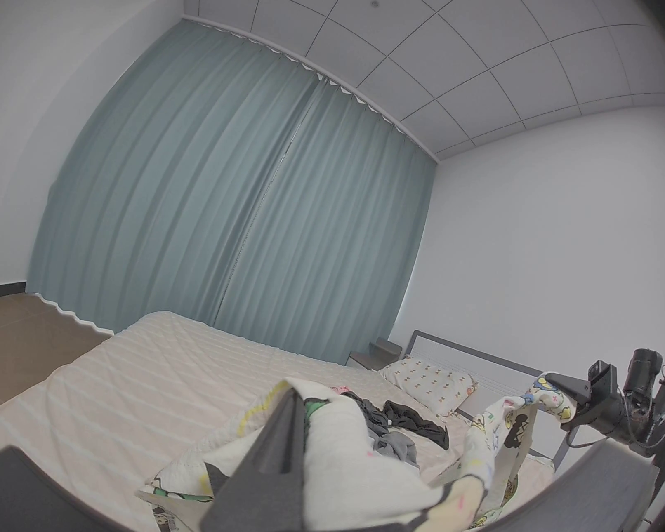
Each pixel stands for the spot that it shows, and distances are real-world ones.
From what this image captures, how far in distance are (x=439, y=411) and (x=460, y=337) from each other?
642 millimetres

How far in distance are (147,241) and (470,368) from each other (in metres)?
2.44

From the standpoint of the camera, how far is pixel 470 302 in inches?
60.78

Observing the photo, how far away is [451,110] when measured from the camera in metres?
1.72

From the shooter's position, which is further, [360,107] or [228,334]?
[360,107]

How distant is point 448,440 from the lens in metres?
0.71

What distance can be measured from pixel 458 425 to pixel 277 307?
1462mm

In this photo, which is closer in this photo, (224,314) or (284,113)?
(224,314)

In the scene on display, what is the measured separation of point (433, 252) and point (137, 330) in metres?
2.39

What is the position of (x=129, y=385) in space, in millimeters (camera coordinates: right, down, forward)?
(-551, 329, 374)

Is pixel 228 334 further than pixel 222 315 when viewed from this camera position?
No

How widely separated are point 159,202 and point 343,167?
1.53 m

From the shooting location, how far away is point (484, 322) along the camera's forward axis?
1.38 metres

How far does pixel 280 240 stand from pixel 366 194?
0.94m

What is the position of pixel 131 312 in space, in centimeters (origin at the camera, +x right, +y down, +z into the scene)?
(-141.1, 32.0, 109.3)

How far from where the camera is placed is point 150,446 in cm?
25.1

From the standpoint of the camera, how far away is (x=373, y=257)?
2.02 meters

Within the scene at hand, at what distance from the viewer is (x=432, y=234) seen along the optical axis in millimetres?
2199

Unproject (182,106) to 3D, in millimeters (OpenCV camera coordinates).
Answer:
(-1126, -1287, 1194)

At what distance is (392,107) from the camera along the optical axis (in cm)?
197.3

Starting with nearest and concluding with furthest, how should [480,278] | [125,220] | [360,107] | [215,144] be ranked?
[125,220] < [215,144] < [480,278] < [360,107]

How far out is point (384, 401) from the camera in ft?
3.48

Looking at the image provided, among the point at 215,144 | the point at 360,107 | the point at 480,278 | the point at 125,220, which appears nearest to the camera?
the point at 125,220
